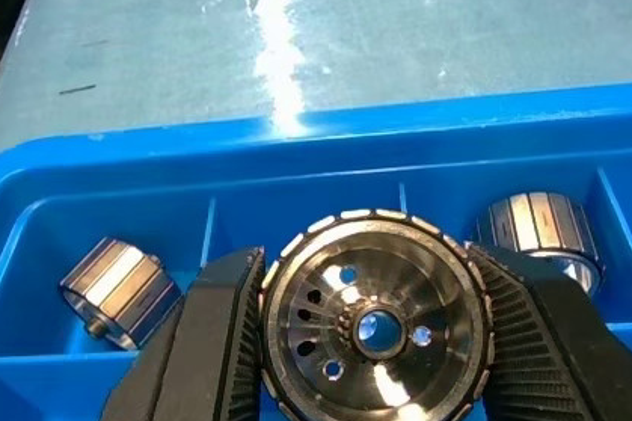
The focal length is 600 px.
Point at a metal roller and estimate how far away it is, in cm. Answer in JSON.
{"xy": [121, 293], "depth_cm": 15.3}
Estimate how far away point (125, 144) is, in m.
0.162
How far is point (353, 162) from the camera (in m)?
0.155
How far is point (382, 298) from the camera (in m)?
0.088
